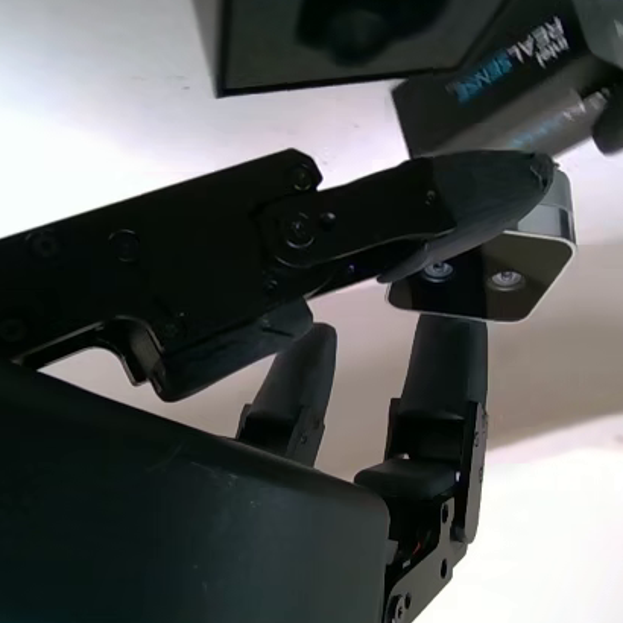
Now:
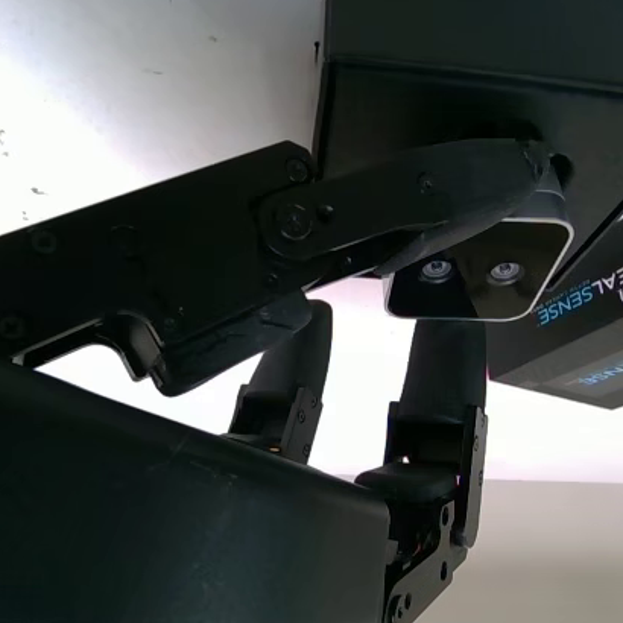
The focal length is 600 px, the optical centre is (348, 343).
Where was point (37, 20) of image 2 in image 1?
out of view
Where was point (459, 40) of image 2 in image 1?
out of view
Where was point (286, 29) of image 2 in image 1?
out of view
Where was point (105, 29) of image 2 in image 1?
out of view
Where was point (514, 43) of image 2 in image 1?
out of view
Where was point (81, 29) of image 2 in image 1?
out of view
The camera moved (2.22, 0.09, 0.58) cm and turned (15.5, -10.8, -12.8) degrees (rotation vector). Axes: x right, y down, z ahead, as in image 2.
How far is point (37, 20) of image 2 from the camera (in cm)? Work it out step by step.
Match in image 1: out of view, so can't triangulate
Estimated depth ≈ 15.3 cm
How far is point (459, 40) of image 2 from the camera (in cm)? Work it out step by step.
Match in image 1: out of view, so can't triangulate
Estimated depth ≈ 12.2 cm
